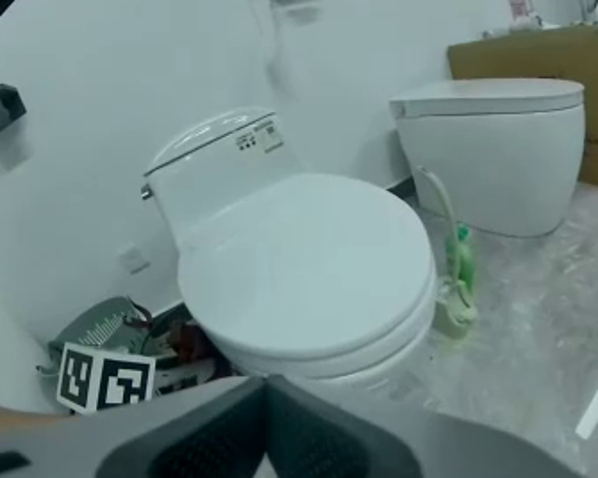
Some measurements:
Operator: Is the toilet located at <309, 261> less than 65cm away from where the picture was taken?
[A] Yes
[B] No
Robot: [A]
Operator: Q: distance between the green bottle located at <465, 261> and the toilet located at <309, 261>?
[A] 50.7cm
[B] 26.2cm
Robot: [A]
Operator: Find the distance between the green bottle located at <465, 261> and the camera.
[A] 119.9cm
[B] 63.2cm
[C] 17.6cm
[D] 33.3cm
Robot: [B]
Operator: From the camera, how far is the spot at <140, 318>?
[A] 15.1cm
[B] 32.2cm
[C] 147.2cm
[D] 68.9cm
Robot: [D]
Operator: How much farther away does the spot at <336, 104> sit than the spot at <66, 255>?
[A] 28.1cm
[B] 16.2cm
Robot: [A]
